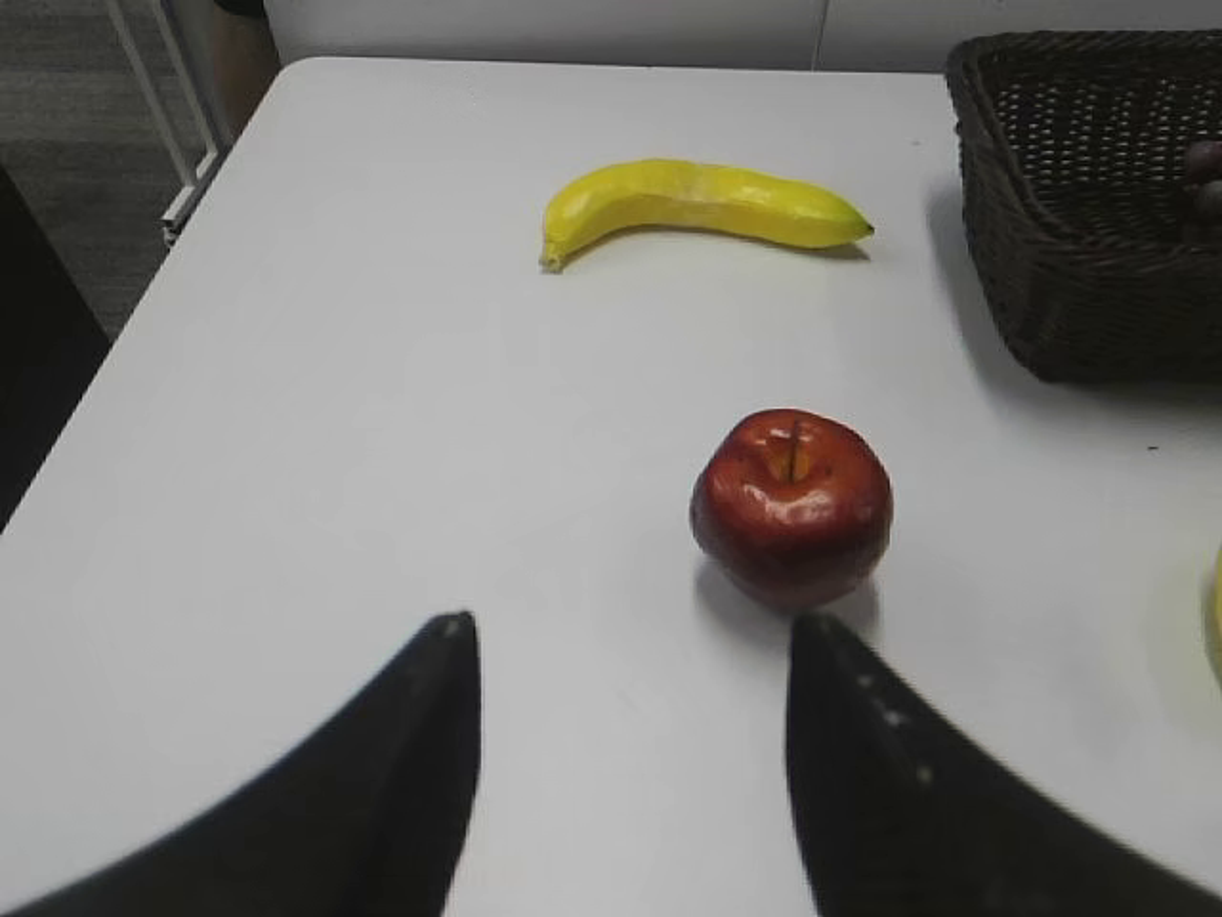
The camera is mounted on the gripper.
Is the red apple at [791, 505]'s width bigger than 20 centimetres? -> no
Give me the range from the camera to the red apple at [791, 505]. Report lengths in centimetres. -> 33
